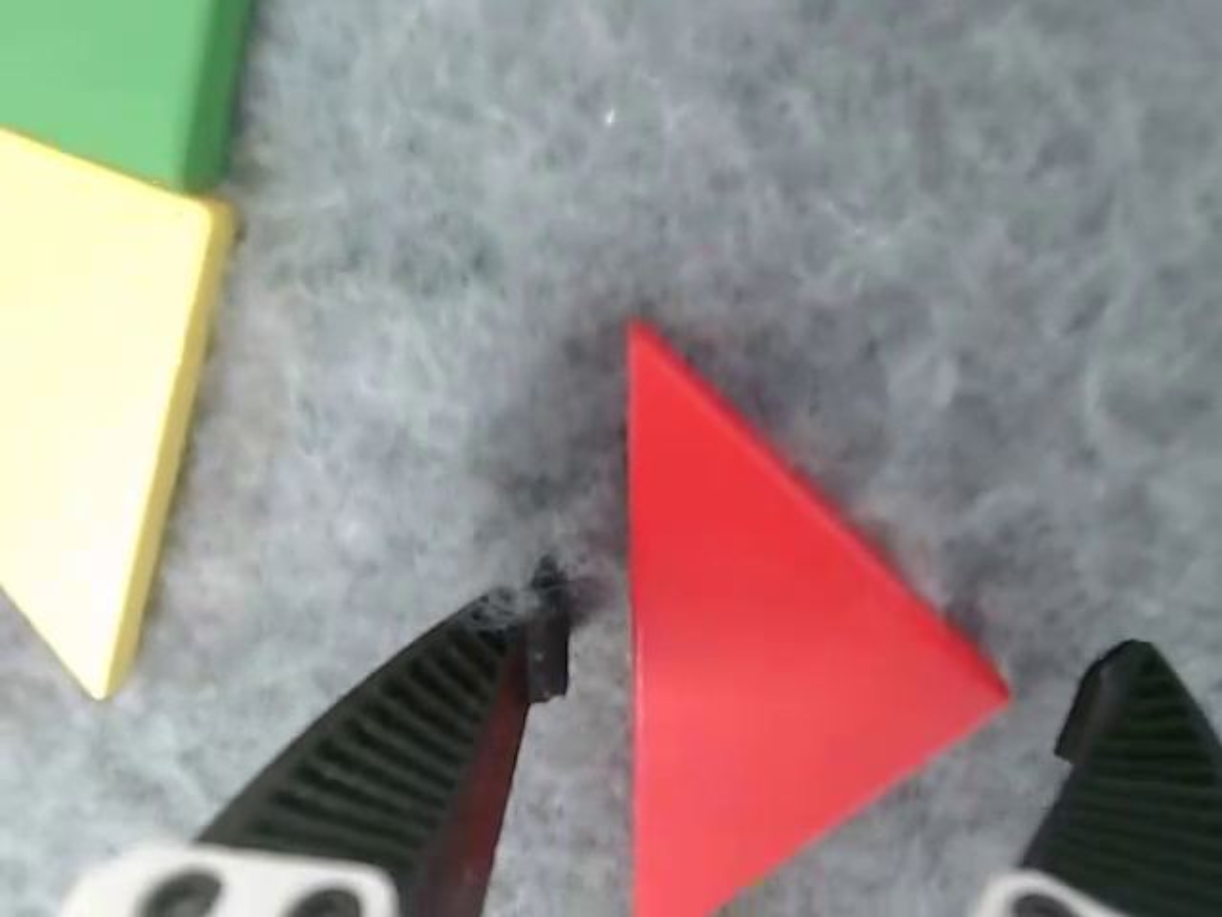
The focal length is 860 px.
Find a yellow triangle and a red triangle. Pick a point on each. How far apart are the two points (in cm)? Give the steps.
Yellow triangle: pixel (111, 258), depth ≈ 9.3 cm
Red triangle: pixel (799, 682), depth ≈ 11.2 cm
Gap across the image ≈ 9.3 cm
Depth gap = 11.2 - 9.3 = 1.9 cm
Total distance = sqrt(gap across the image^2 + depth gap^2) = sqrt(9.3^2 + 1.9^2) = 9.5 cm
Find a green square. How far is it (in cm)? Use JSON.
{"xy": [125, 85], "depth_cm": 8.5}
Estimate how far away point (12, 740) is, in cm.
12.8
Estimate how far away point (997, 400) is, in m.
0.10
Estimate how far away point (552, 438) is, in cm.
10.8
